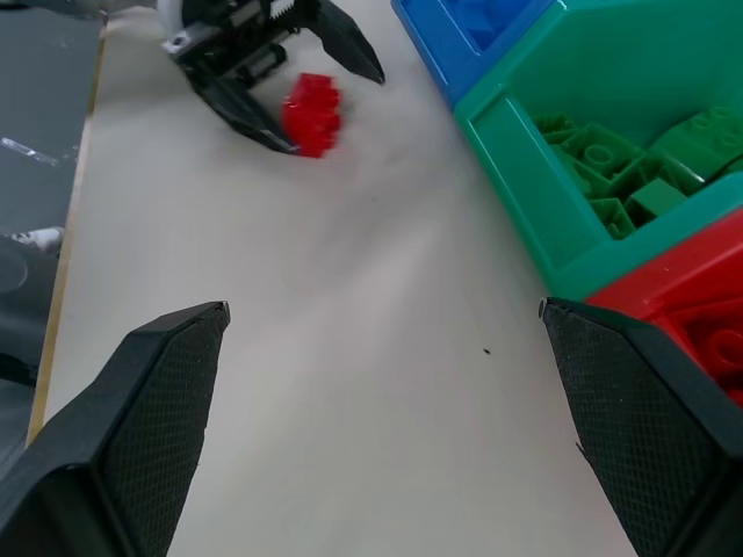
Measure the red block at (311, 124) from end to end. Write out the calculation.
Actual size ≈ 4.3 cm
Opposite edges: (311, 74), (311, 157)
Size in the image = 157 − 74 = 83 px
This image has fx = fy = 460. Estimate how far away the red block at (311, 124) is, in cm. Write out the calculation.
Depth = focal length × actual size / size in the image = 460 × 4.3 / 83 = 23.8 cm
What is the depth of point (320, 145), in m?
0.25
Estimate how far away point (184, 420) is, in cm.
7.6
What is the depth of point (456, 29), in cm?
24.8
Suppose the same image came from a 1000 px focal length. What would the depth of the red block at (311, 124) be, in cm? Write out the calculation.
Depth = focal length × actual size / size in the image = 1000 × 4.3 / 83 = 51.8 cm
